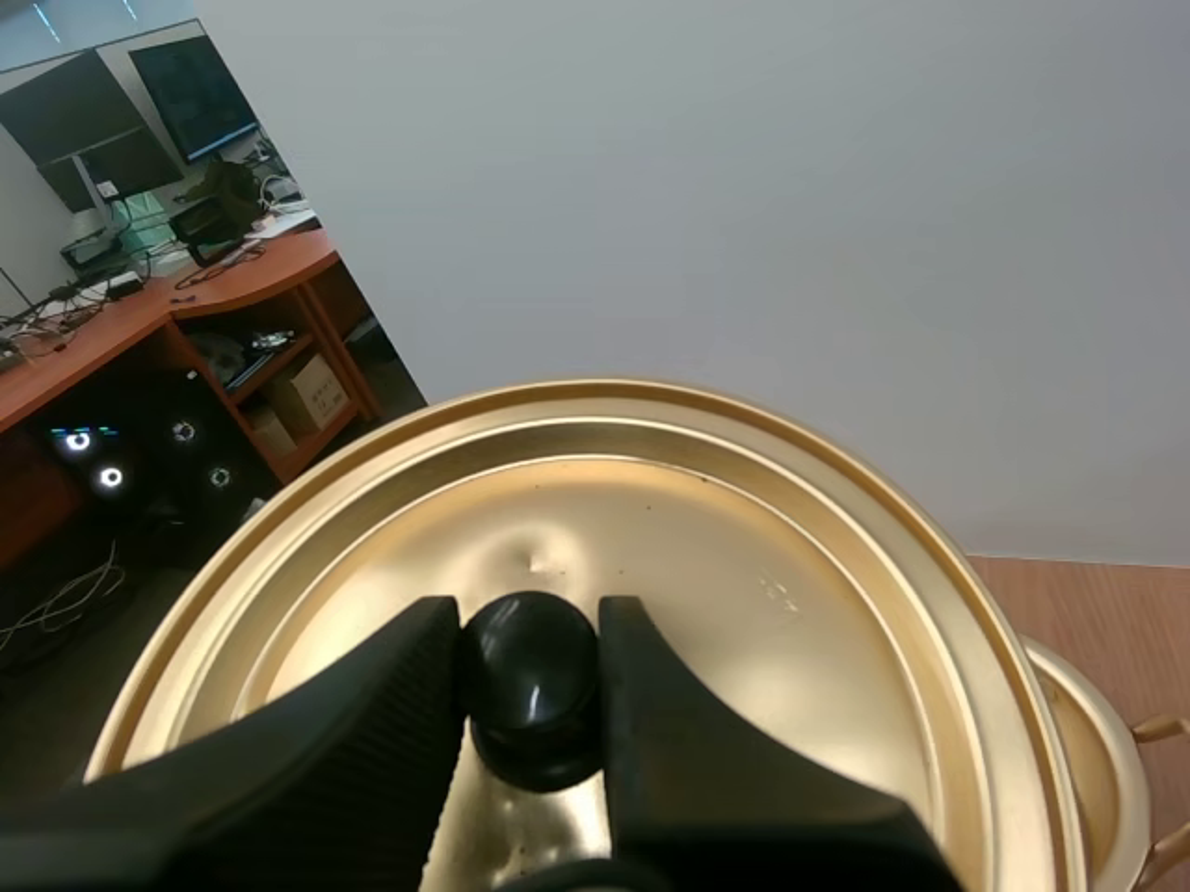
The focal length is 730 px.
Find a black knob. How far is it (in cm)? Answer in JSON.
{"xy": [527, 649], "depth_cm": 11.0}
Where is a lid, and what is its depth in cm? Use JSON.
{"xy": [800, 584], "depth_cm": 14.9}
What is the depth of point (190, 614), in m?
0.15
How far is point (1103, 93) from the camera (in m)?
0.30
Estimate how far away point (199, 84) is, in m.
2.39
